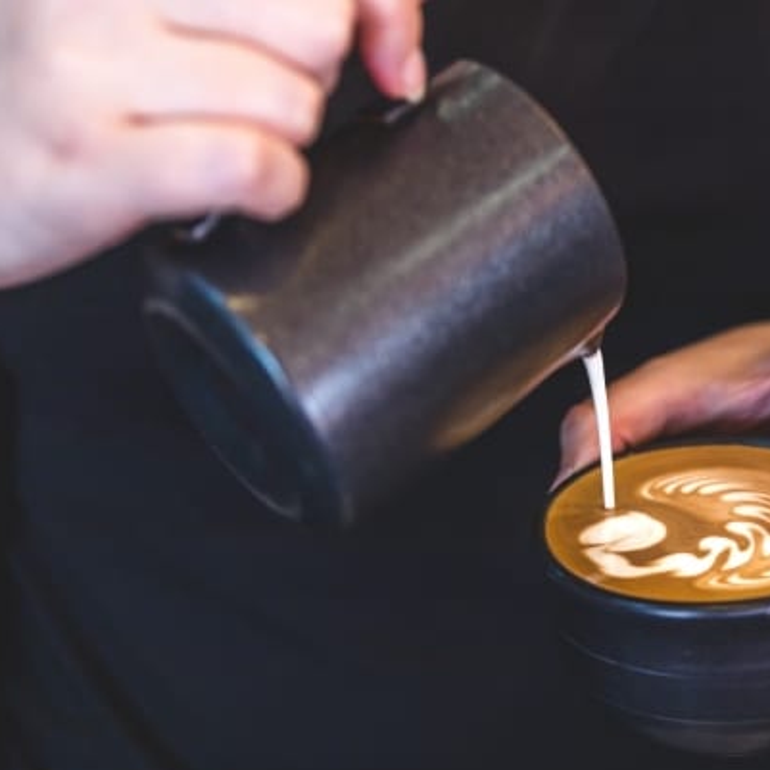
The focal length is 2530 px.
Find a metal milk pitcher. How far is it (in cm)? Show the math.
Position in the image: (390, 296)
Opposite edges: (202, 434), (578, 158)
Apparent size = sqrt((578 - 202)^2 + (434 - 158)^2) = 466 px
Physical size: about 11.5 cm
Depth = focal length * physical size / apparent size = 2530 * 11.5 / 466 = 62.4 cm
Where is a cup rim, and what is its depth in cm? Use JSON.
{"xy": [753, 601], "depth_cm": 65.6}
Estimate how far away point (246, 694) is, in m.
0.814
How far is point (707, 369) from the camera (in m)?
0.792
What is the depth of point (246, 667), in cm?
81.1
